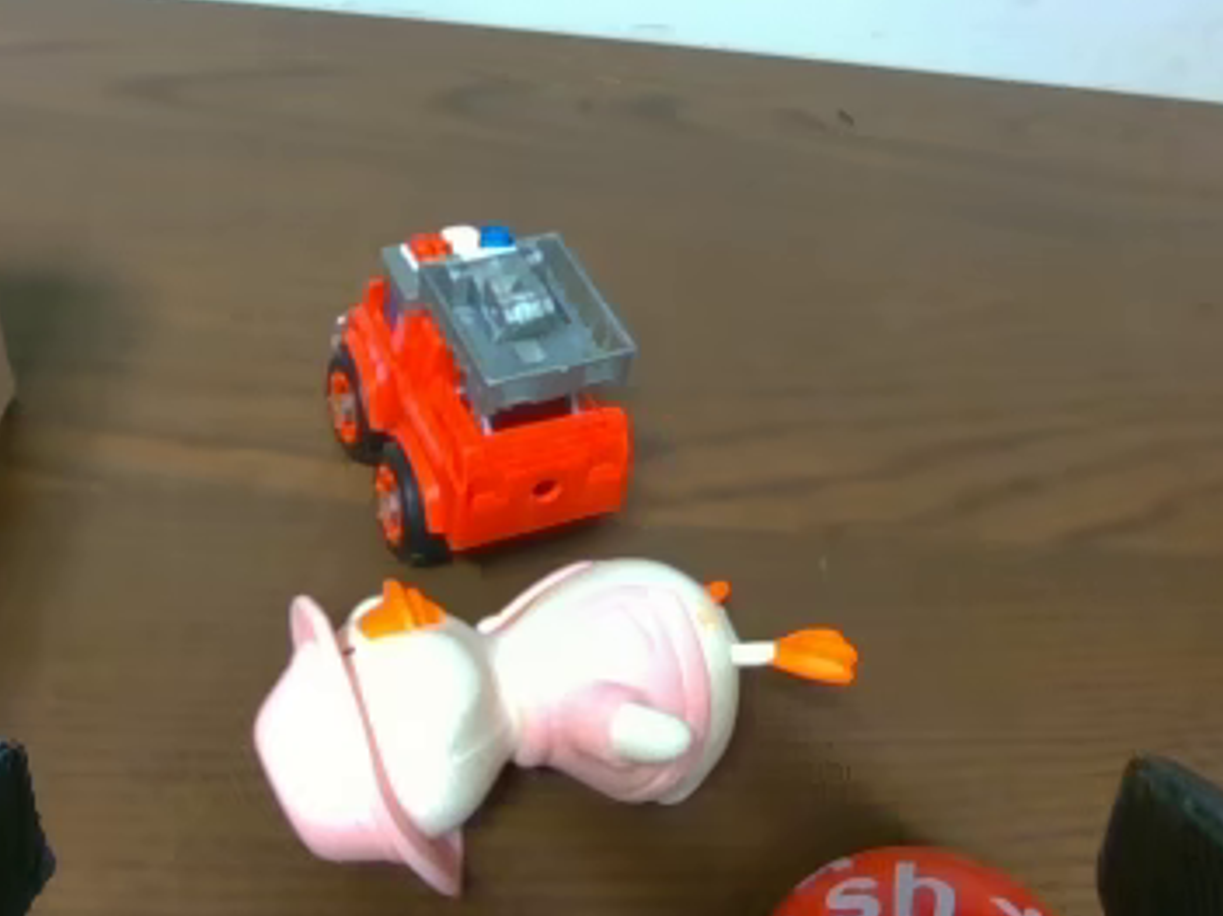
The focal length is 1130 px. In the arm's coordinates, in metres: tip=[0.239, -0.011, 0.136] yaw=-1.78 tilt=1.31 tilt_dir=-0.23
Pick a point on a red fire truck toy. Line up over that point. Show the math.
Red fire truck toy: at (482, 346)
Spot straight below the gripper: below the image
Error right in the image ≈ -0.013 m
Error up in the image ≈ 0.166 m
Image right, in the arm's axes = (cos(yaw), sin(yaw)) = (cos(-1.78), sin(-1.78)) = (-0.208, -0.978)
Image up, in the arm's axes = (-sin(yaw), cos(yaw)) = (0.978, -0.208)
Move = error right × image right + error up × image up = -0.013 × (-0.208, -0.978) + 0.166 × (0.978, -0.208) = (0.165, -0.022) m
New position = tip + move = (0.239, -0.011) + (0.165, -0.022) = (0.404, -0.033) m
Distance to move = √(0.165² + (-0.022)²) = 0.166 m
Lined up before the move (within 0.02 m)? 0.166 ≥ 0.02, so no
